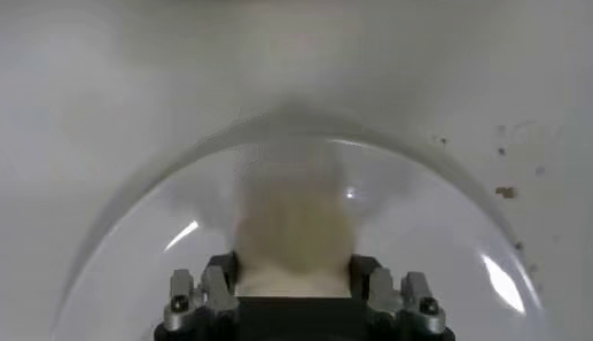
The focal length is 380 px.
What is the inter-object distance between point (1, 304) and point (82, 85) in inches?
6.88

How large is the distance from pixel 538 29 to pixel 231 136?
0.948 feet

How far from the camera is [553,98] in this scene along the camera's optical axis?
34.0 cm

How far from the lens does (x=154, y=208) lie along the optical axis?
270 mm

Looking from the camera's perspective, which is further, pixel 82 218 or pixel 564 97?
pixel 564 97

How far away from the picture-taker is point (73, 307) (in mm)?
253

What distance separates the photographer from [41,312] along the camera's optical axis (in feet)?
0.87

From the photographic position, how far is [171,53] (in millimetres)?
299

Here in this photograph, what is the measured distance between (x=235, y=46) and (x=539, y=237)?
299 mm

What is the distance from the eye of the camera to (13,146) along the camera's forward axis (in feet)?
0.90

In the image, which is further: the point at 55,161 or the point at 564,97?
the point at 564,97

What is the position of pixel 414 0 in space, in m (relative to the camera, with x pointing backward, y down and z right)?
(-0.333, -0.148, 0.102)

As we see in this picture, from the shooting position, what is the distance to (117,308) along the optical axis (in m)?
0.26

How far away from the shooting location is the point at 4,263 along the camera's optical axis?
264 millimetres

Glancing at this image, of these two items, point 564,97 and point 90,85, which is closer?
point 90,85

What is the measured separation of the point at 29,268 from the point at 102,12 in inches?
8.18

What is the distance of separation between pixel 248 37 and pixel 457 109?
0.18 m

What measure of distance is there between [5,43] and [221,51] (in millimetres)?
172

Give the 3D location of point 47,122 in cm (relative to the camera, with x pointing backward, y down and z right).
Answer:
(-28.0, -3.8, -19.5)

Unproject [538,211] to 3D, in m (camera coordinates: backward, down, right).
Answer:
(-0.326, 0.035, 0.203)

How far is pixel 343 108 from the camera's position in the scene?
1.024ft
